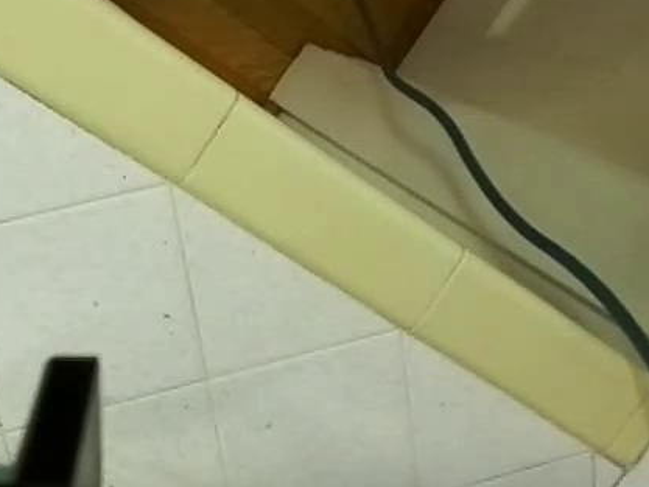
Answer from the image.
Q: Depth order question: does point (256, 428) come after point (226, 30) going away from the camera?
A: No.
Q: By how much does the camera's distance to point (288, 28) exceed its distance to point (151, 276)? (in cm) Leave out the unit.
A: 120.8
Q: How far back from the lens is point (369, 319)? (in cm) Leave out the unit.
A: 65.0
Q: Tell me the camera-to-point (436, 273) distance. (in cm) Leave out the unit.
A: 65.4
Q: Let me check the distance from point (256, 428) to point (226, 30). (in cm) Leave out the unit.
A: 122.5
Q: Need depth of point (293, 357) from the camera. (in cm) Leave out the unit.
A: 64.1
